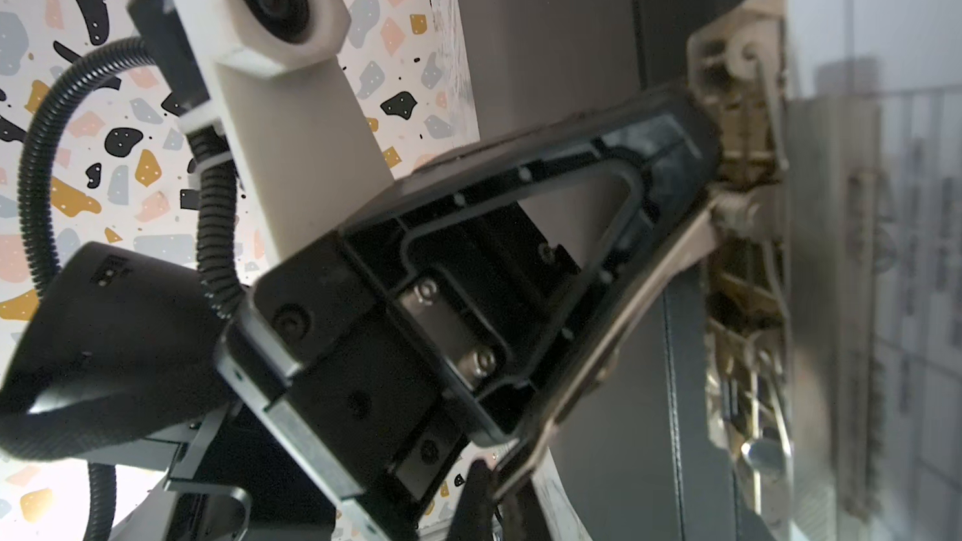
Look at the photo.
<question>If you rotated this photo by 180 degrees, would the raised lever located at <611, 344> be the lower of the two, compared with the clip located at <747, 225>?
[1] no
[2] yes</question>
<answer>1</answer>
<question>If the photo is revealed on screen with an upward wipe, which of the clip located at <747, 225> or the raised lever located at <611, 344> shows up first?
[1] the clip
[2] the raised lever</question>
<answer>2</answer>
